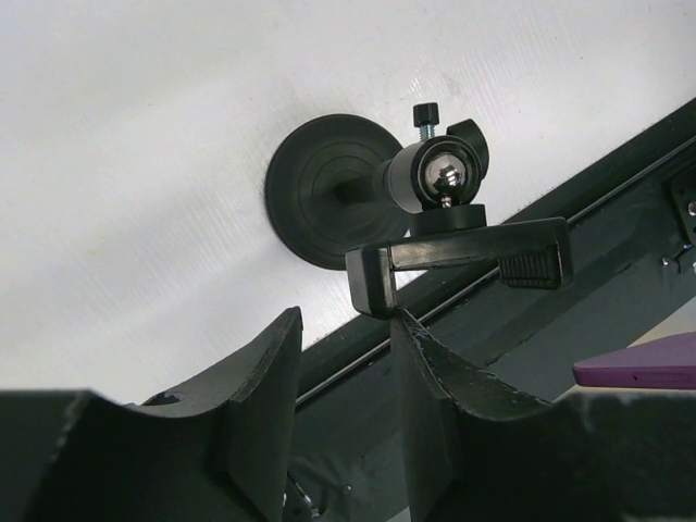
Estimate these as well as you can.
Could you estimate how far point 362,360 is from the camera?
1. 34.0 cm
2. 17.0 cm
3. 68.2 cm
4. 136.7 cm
1

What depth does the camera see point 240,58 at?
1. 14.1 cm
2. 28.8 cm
2

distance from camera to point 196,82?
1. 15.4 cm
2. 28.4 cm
2

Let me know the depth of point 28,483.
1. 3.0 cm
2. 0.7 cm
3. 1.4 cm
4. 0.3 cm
1

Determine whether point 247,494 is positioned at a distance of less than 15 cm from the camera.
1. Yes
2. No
1

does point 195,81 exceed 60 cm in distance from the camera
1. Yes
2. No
2

